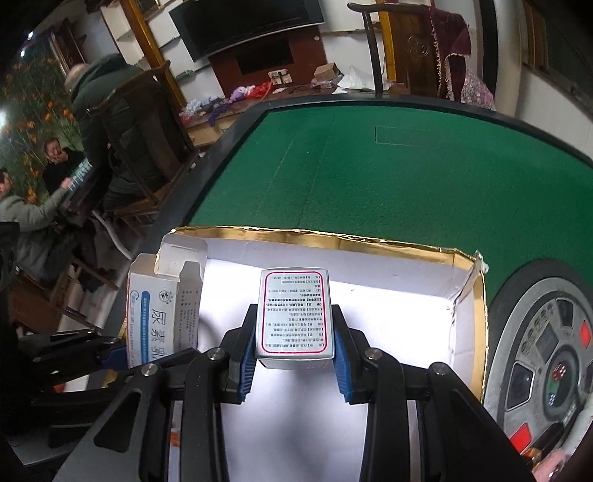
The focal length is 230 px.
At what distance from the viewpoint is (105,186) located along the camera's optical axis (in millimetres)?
871

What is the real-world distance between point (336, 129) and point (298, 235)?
0.730 ft

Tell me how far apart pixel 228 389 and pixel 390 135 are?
309mm

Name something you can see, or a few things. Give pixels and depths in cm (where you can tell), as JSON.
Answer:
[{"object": "green felt worktop", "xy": [389, 178], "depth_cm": 20.9}, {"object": "round grey control panel", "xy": [548, 363]}]

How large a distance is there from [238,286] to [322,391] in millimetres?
102

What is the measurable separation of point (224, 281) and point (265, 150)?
0.20 m

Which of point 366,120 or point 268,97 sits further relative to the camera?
point 268,97

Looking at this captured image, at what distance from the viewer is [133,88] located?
1.711 ft

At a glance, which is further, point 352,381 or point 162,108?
point 162,108

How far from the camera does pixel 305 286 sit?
109mm

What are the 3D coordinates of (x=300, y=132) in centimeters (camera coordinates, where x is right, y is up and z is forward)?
(0.9, 17.3, 29.9)

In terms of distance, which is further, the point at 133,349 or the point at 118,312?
the point at 118,312

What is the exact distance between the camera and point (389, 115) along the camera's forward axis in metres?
0.28

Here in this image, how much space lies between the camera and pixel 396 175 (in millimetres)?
208

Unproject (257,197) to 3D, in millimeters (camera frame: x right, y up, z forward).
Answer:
(-39, 60, 239)

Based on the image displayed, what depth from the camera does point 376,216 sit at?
18.8cm

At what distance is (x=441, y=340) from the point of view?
0.12m

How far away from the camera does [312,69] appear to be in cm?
147.1
